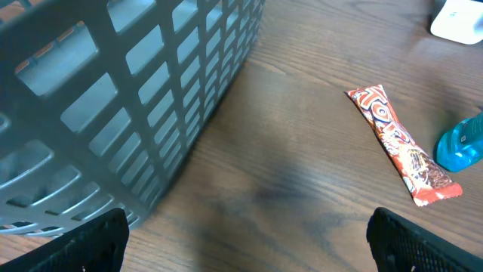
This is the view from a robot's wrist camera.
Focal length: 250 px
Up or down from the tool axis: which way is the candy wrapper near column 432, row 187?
Down
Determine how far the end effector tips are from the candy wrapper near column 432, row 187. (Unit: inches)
11.1 in
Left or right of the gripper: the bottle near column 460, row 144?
Right
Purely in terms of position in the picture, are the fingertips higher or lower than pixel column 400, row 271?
Higher
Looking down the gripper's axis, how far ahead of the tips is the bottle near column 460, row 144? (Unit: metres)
0.172 m
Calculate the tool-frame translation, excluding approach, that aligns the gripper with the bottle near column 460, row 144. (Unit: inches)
9.7 in to the right, 2.2 in down
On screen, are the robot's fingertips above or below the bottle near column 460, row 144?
Below
